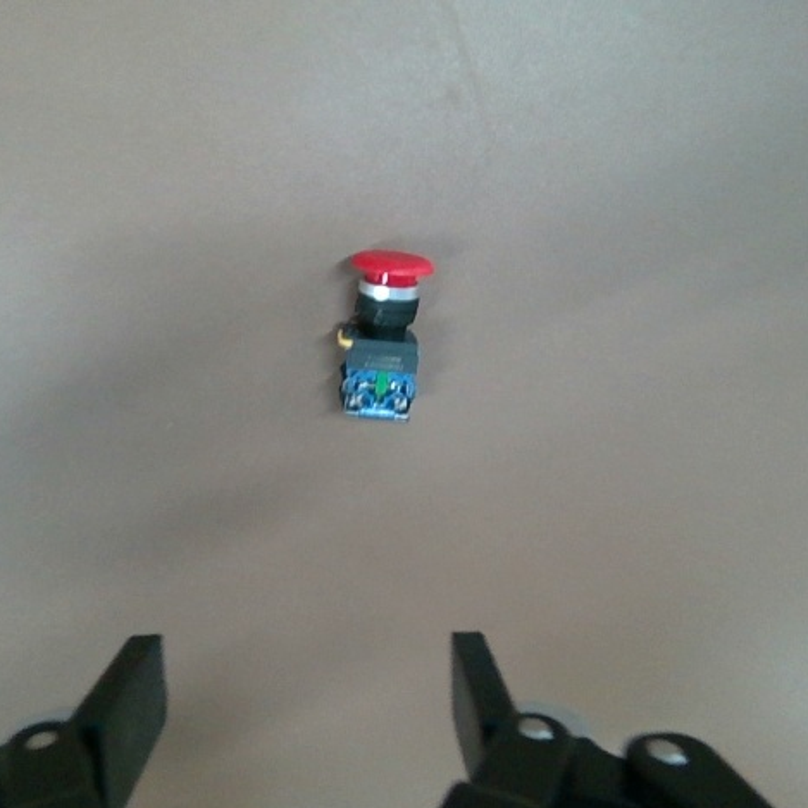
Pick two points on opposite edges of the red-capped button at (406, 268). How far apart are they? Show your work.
Physical span ≈ 3.5 cm
Edges: (359, 268), (433, 268)
Span in pixels = 433 − 359 = 74 px
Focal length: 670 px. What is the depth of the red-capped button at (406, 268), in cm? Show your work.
Depth = focal length × physical span / span in pixels = 670 × 3.5 / 74 = 31.7 cm
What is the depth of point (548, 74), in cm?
31.1
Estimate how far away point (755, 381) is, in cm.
36.9
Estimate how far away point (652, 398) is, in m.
0.369
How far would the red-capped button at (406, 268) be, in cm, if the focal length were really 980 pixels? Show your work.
Depth = focal length × physical span / span in pixels = 980 × 3.5 / 74 = 46.4 cm
